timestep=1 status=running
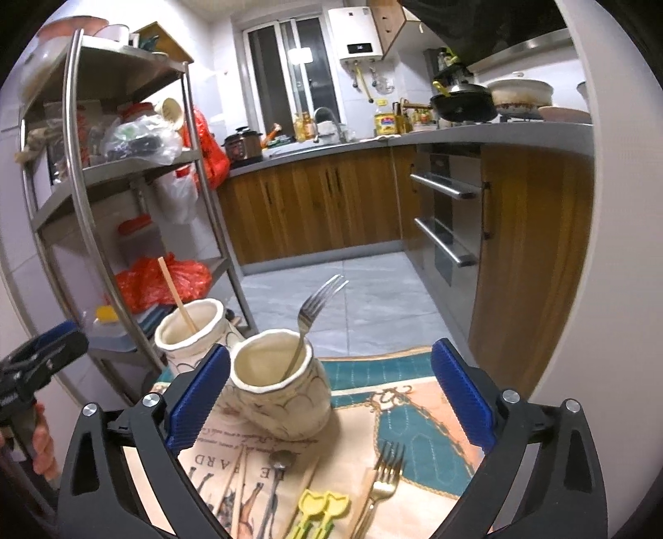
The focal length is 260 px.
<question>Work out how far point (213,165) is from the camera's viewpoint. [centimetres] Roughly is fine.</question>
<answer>130 centimeters.</answer>
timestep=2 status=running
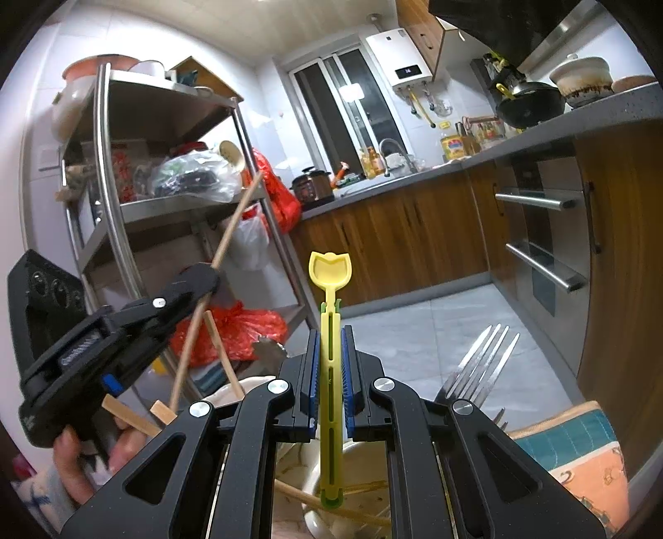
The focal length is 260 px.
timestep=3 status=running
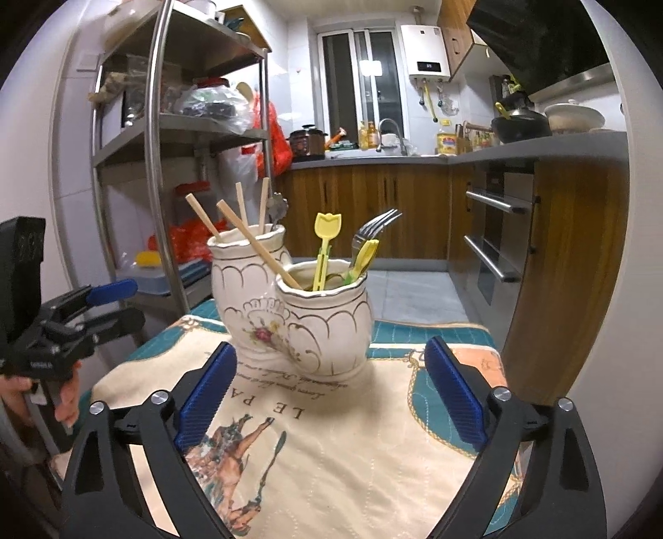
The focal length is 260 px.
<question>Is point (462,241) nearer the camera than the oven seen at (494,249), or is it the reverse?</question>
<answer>The oven seen at (494,249).</answer>
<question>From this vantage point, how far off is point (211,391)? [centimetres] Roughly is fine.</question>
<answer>8 centimeters.</answer>
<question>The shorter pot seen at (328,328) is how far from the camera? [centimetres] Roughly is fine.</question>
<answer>20 centimeters.</answer>
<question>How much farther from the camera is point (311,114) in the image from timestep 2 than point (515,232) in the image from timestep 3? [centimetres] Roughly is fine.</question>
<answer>137 centimeters.</answer>
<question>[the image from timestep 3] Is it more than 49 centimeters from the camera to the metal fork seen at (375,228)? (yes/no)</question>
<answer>No.</answer>
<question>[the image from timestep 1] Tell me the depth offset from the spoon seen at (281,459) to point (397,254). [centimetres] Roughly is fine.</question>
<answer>153 centimeters.</answer>
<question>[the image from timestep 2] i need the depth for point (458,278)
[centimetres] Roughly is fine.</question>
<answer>147 centimeters.</answer>
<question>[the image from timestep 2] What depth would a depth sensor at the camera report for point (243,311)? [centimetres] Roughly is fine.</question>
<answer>69 centimeters.</answer>
